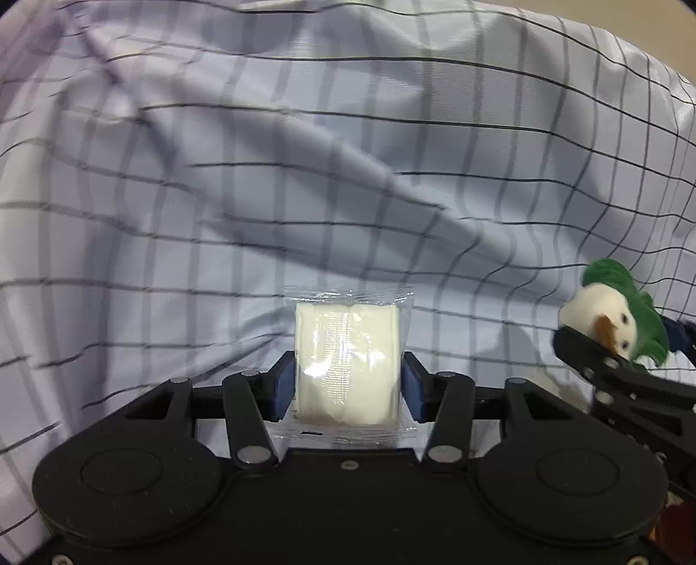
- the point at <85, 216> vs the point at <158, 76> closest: point at <85, 216>
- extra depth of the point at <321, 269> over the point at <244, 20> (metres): 0.10
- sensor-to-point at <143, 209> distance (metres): 0.20
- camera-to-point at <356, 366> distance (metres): 0.14
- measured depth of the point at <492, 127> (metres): 0.20
